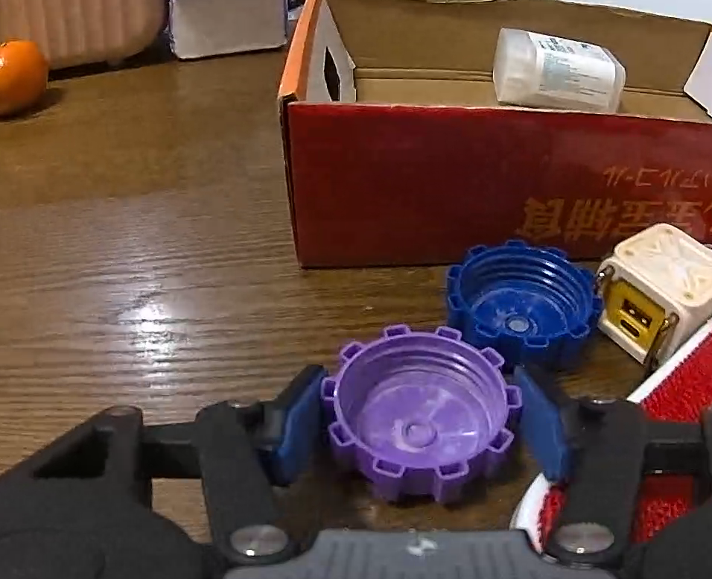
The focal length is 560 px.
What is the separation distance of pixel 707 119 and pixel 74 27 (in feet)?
1.719

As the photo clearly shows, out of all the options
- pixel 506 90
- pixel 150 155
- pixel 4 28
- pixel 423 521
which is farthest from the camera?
pixel 4 28

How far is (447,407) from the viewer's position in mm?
148

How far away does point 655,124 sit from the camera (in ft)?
0.584

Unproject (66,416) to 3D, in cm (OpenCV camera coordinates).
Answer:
(-9.7, 4.3, 16.5)

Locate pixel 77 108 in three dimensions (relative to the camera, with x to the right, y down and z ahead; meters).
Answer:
(-0.210, -0.127, 0.360)

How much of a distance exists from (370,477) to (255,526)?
0.072 m

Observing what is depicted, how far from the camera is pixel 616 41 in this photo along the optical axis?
1.192 feet

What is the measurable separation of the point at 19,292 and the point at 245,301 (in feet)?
0.342

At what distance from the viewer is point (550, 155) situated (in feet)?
0.616

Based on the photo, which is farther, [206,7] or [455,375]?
[206,7]

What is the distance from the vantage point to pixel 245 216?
25.0cm

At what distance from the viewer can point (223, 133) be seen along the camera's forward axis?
0.320m

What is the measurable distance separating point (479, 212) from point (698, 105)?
313 mm

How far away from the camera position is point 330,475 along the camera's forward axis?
0.489 feet

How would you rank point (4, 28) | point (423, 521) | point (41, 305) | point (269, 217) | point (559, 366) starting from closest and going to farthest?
point (423, 521)
point (559, 366)
point (41, 305)
point (269, 217)
point (4, 28)

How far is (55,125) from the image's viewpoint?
0.337m

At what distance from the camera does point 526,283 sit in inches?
7.47

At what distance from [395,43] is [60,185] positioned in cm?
24.5

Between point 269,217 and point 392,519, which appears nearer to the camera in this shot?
point 392,519

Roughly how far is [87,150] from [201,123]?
0.247 ft

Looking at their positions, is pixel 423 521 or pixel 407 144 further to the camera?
pixel 407 144

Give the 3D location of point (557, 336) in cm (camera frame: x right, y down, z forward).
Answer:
(6.0, 1.5, 16.1)
